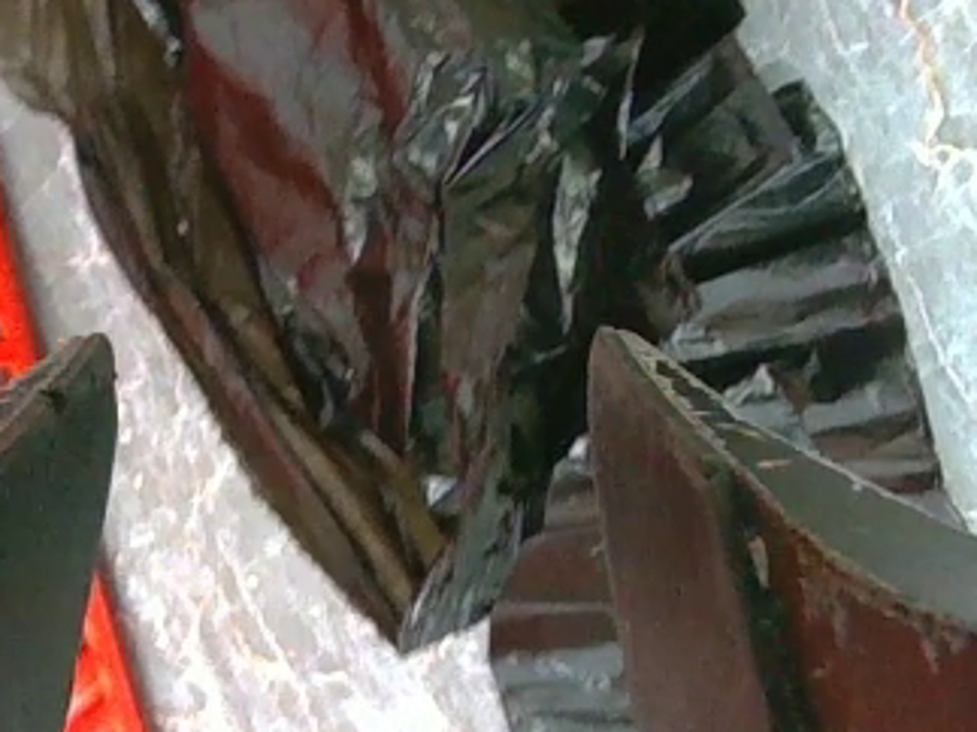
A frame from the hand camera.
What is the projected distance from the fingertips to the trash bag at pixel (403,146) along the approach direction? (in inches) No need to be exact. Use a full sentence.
Only counting the approach direction, the trash bag at pixel (403,146) is forward of the fingertip plane by 2 in.
